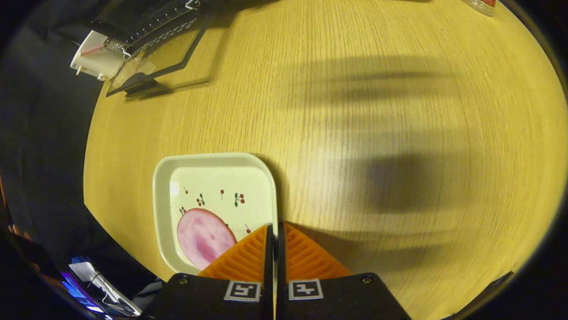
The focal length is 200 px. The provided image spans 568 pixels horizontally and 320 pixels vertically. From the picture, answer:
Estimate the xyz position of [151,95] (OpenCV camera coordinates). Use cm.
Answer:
(-20.4, -10.9, 23.8)

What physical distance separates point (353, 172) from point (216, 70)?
18.8 centimetres

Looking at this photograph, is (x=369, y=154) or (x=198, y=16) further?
(x=198, y=16)

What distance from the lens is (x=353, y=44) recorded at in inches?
5.47

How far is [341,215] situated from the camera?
0.134 metres

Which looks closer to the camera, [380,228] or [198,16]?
[380,228]

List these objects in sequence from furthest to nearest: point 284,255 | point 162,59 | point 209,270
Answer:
point 162,59 → point 284,255 → point 209,270

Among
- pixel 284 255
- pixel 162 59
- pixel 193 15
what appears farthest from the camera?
pixel 162 59

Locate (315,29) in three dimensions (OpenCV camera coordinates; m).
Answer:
(0.033, -0.146, 0.154)

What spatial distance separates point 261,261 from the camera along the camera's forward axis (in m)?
0.099

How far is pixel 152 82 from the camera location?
0.197 m

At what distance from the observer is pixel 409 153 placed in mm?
120

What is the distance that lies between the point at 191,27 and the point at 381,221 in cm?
31.6

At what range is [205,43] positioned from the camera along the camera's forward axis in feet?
0.688

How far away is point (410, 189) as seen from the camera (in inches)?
4.63

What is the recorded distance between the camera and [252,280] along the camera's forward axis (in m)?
0.081

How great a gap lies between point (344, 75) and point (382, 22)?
0.287 feet

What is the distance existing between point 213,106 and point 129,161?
0.193 meters

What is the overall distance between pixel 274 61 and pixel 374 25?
111mm

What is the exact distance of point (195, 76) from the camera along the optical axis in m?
0.205

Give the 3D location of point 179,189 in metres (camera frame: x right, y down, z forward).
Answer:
(-0.109, 0.037, 0.184)

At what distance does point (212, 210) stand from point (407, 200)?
0.533 ft

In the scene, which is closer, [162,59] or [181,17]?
[181,17]
